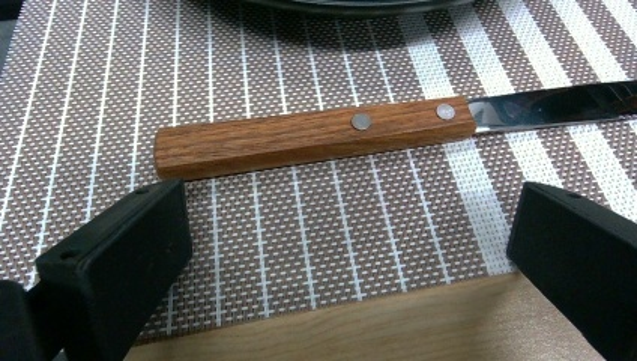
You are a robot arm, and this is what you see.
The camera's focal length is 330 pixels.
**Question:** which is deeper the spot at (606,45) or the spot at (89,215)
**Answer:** The spot at (606,45)

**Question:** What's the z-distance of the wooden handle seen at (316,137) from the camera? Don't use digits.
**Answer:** Ten centimetres

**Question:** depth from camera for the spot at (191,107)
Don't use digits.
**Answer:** Twelve centimetres

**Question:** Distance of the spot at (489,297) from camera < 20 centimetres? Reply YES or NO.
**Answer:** YES

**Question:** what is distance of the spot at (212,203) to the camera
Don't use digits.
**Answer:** Ten centimetres

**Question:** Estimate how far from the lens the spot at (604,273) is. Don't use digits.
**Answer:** Six centimetres

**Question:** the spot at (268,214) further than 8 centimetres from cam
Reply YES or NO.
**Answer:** YES

